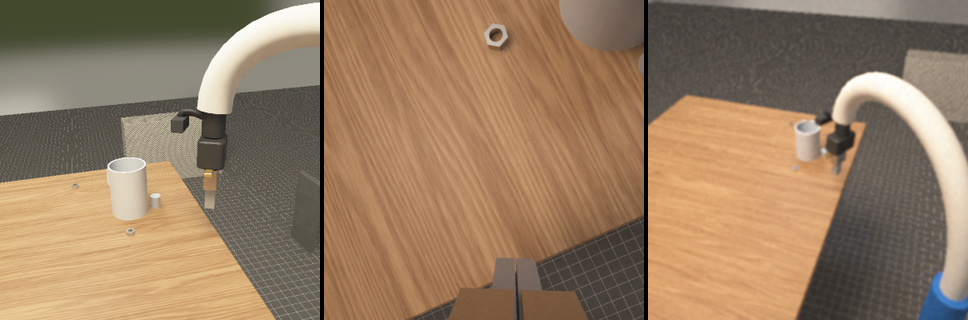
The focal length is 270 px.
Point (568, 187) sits 19.8 centimetres from the camera.
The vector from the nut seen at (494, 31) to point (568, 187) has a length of 13.0 centimetres.
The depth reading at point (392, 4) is 22.9 centimetres.
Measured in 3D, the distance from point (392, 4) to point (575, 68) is 15.6 centimetres.
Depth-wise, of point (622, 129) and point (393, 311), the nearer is point (622, 129).
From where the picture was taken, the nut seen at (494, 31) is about 20.7 centimetres away.
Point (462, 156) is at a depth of 21.4 centimetres.
